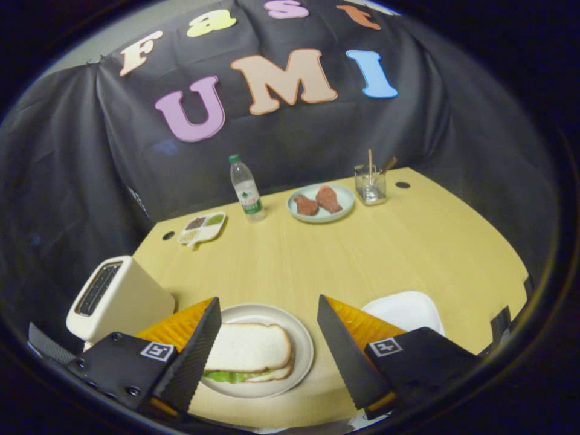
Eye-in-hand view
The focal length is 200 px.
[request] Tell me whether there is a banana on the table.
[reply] No, there isn't.
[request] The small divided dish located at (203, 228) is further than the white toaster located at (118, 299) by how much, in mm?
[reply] ~433 mm
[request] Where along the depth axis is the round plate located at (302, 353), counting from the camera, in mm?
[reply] ~227 mm
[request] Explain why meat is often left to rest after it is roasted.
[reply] Resting lets the juices settle back into the meat, so it stays moister when cut.
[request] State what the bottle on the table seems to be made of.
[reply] Clear plastic
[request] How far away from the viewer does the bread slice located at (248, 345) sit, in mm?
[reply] ~234 mm
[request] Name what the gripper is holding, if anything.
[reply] Nothing, it looks empty.
